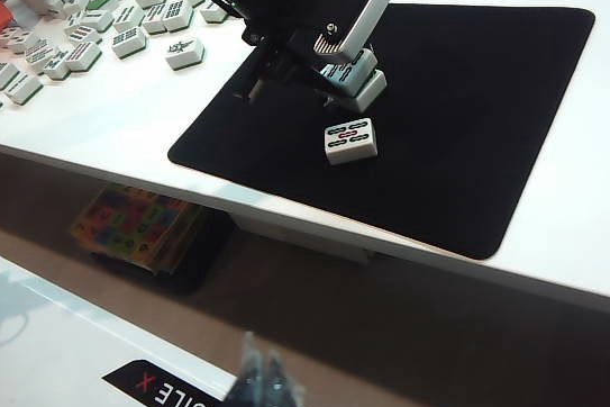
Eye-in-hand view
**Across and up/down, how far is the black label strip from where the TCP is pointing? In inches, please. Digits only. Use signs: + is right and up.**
-3.4, -10.2

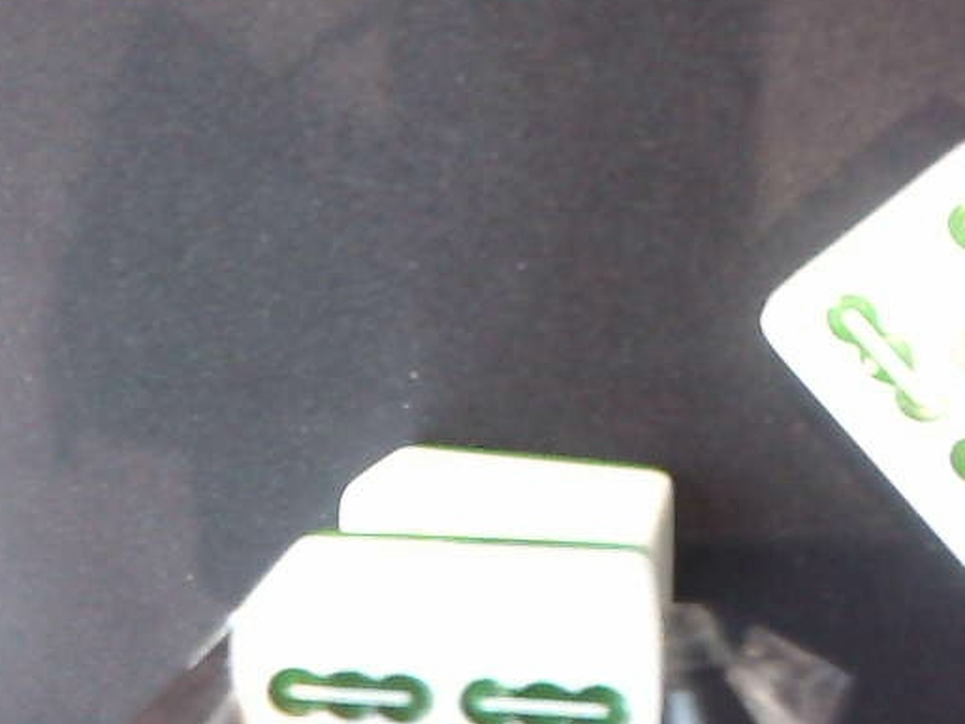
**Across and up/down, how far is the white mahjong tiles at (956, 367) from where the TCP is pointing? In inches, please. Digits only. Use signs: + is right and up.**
2.2, 1.1

